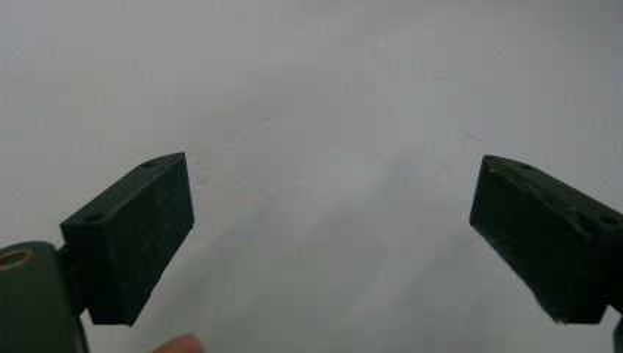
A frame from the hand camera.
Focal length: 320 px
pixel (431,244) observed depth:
13.1 cm
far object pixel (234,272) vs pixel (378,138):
Pixel (378,138)
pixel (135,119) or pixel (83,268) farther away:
Pixel (135,119)
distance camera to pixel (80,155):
13.6 cm
